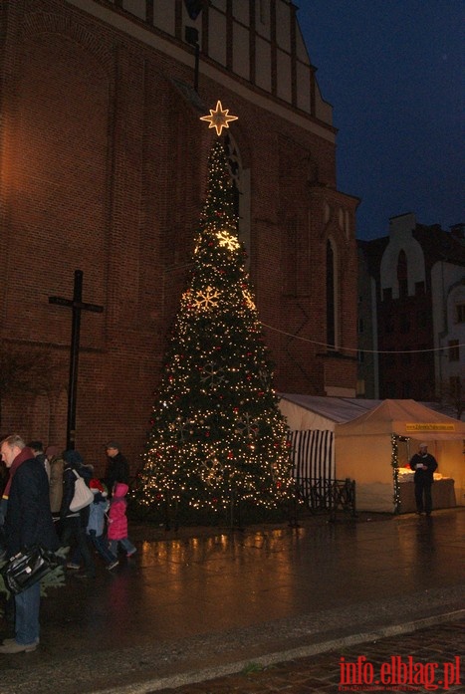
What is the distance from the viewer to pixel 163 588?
25.7 feet

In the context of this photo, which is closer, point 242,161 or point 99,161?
point 99,161

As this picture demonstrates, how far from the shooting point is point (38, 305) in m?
15.5

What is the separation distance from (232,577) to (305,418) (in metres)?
8.87

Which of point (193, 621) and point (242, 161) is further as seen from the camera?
point (242, 161)

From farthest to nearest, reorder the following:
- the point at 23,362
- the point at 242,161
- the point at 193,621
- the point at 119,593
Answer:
the point at 242,161 → the point at 23,362 → the point at 119,593 → the point at 193,621

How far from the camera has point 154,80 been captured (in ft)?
61.5

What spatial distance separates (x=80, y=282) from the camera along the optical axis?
1392 centimetres

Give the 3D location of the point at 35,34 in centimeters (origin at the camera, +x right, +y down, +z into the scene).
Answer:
(-476, -754, 1630)

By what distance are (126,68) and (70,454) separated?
42.9 feet

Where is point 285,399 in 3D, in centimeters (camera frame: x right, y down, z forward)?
(137, 137, 1759)

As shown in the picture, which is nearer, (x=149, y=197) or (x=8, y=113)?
(x=8, y=113)

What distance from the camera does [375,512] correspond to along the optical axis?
52.1 ft

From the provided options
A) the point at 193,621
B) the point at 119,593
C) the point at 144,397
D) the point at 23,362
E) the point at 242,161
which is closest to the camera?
the point at 193,621

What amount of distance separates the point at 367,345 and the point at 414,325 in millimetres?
4122

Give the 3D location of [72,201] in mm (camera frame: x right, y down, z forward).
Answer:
(-3948, -3580, 16641)

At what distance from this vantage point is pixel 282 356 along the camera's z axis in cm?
2088

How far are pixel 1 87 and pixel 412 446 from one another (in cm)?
1423

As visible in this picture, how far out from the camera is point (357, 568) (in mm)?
9055

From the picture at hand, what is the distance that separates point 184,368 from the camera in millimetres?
14172

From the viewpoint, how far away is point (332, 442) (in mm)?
16641

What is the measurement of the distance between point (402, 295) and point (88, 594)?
39.3 m

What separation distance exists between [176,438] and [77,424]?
10.9 feet
